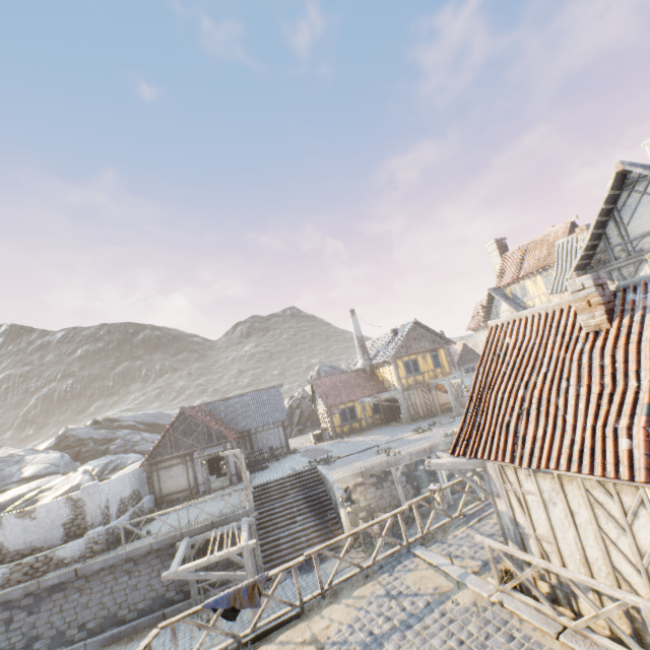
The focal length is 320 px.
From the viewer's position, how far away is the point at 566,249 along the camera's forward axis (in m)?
18.2

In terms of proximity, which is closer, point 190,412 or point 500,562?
point 500,562

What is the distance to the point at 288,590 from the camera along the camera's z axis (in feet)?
48.6

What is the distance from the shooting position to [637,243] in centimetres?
1101

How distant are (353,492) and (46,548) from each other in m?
15.4

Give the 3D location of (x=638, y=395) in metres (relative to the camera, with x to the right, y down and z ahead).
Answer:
(5.38, 1.21, 5.58)

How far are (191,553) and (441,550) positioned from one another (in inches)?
479

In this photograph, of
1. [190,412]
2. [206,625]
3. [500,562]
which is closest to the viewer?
[206,625]

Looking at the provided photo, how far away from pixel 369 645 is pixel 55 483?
78.8 feet

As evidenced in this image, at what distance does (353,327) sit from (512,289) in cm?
1534

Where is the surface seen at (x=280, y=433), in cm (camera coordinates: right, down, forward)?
(-394, 966, 2902)

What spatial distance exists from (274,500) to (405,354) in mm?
16661

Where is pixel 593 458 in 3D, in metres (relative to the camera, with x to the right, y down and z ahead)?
(4.59, 2.28, 5.56)

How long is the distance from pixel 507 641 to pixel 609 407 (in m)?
4.80

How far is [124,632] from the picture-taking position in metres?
14.4

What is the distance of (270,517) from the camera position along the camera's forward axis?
19016 millimetres

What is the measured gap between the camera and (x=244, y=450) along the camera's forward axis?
28.0m

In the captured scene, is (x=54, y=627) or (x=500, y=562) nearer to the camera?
(x=500, y=562)

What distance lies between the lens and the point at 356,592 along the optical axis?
8.52 metres

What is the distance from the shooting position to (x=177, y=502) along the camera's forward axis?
21.3m

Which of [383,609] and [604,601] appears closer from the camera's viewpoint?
[604,601]

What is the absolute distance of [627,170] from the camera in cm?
1060

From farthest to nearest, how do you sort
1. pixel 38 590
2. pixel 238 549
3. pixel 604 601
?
pixel 38 590, pixel 238 549, pixel 604 601
